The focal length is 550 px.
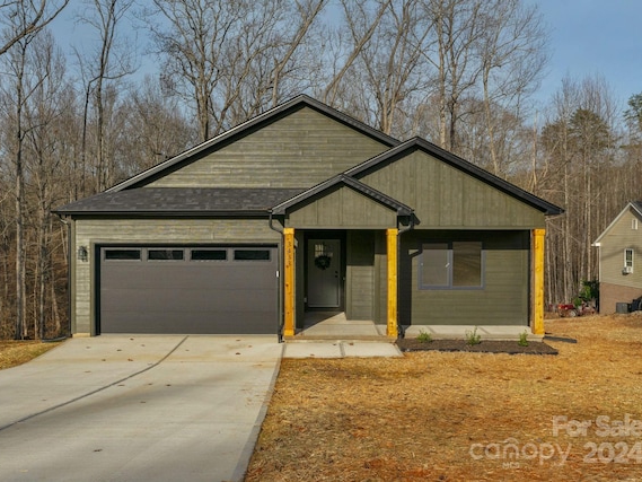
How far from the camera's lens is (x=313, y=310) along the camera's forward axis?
15.8 m

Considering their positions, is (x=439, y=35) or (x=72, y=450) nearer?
(x=72, y=450)

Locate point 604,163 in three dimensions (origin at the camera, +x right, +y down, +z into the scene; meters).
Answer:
(19.34, -5.32, 37.97)

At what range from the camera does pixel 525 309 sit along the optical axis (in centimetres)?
1403

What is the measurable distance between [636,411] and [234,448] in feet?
18.2

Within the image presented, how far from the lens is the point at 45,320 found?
31.5 m

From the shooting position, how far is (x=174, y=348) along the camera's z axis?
12.1 meters

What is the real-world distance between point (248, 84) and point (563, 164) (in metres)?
19.3

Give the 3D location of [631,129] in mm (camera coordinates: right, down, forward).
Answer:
(22237, -8010, 39887)

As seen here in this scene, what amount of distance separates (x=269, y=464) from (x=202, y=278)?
836cm

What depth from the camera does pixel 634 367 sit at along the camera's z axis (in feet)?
35.6

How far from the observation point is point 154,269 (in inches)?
531

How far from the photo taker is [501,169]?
34.1m

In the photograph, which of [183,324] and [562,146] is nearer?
[183,324]

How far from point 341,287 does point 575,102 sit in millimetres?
28967

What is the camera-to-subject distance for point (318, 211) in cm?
1251

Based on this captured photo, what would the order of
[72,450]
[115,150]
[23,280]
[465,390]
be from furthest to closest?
1. [115,150]
2. [23,280]
3. [465,390]
4. [72,450]

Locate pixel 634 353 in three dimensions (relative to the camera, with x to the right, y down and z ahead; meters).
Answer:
(6.98, 2.51, 12.38)

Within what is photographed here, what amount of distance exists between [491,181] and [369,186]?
2.86 meters

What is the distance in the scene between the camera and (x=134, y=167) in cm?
3510

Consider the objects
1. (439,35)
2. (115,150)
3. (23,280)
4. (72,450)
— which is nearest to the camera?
(72,450)

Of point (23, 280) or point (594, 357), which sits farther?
point (23, 280)

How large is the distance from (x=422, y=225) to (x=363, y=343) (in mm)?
3143
